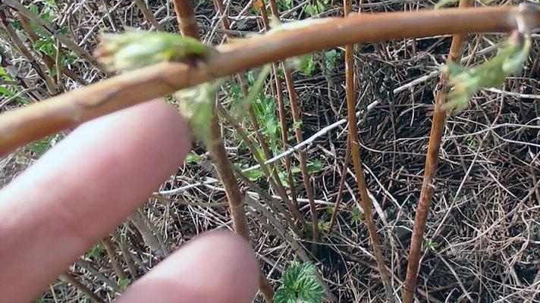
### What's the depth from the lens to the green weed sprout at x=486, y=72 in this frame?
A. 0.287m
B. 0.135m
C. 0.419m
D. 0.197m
D.

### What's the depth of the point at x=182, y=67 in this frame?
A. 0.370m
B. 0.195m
B.

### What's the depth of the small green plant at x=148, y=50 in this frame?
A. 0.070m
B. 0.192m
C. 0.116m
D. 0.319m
B.

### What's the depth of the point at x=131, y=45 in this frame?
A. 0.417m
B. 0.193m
B.

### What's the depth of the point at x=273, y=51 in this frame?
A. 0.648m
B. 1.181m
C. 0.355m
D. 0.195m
D.

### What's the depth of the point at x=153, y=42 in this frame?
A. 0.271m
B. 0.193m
B.

